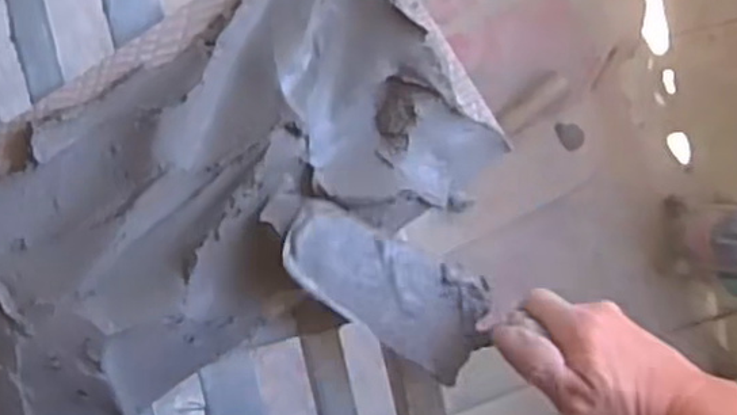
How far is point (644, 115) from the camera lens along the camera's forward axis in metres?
1.390

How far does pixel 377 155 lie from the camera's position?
0.600 meters

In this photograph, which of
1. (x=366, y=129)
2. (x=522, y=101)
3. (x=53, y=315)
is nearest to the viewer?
(x=53, y=315)

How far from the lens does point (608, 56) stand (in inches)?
52.25

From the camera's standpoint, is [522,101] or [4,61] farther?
[522,101]

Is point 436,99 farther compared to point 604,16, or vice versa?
point 604,16

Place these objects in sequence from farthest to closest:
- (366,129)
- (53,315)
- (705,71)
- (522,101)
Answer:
1. (705,71)
2. (522,101)
3. (366,129)
4. (53,315)

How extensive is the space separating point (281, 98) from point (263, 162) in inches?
1.70

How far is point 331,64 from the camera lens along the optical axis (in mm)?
594

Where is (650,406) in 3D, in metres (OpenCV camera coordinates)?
(0.160, 0.114, 0.542)

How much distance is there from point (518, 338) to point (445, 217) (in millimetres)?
733

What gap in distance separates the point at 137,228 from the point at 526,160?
0.838 meters

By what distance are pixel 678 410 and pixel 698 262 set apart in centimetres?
78.9

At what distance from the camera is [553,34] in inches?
51.55

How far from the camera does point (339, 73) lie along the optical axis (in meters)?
0.595

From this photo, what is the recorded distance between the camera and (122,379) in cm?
55.5

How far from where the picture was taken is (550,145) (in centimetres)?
131.7

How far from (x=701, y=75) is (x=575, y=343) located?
42.45 inches

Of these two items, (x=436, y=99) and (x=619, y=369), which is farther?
(x=436, y=99)

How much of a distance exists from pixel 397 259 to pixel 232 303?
4.41 inches

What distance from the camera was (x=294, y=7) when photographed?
58.6 centimetres

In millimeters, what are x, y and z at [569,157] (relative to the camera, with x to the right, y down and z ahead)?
(282, -70, 1329)

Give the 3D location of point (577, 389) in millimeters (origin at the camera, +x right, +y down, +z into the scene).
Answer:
(120, 106, 546)
